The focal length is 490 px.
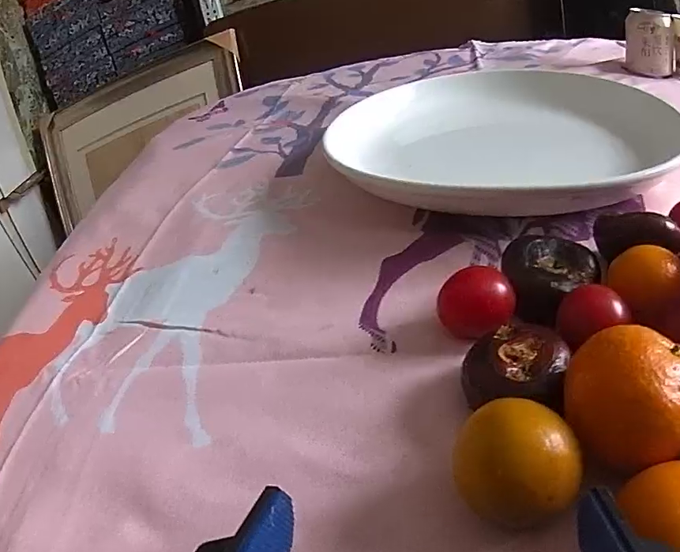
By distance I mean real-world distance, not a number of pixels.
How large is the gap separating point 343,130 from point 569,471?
0.299 metres

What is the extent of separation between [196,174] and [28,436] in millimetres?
299

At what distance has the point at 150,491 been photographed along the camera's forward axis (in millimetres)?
165

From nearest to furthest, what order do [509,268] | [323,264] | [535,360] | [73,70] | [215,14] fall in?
[535,360] < [509,268] < [323,264] < [215,14] < [73,70]

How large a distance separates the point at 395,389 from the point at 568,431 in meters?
0.077

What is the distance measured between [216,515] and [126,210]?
33.5 centimetres

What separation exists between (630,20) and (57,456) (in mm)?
701

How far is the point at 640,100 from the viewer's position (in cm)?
31.8

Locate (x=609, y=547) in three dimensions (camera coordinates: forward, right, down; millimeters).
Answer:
(73, 52, 52)

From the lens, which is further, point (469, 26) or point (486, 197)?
point (469, 26)

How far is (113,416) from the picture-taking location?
0.204m

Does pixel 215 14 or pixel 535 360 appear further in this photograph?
pixel 215 14

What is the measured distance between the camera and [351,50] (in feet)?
4.024

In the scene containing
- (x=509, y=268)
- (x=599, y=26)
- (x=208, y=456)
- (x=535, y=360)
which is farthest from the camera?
(x=599, y=26)

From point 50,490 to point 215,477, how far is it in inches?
3.41

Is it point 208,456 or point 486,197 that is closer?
point 208,456

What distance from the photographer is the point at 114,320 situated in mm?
274

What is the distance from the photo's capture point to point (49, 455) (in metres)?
0.191

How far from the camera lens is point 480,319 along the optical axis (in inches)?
7.13

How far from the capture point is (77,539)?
151 mm

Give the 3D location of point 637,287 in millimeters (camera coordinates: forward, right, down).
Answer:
(159, 111, 1)

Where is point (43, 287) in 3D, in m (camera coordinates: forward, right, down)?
(0.332, -0.234, -0.003)

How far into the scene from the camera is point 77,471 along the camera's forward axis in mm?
180
